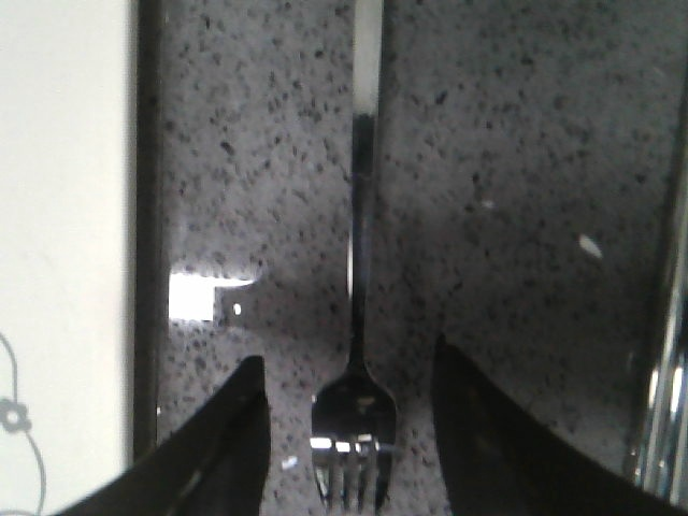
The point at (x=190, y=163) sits 0.152 metres from the camera.
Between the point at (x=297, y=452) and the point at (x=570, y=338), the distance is 0.087 metres.
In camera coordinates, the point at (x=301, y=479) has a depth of 0.163 metres.
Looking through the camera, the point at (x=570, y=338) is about 0.153 metres away.
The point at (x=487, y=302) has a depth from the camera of 0.153 metres.
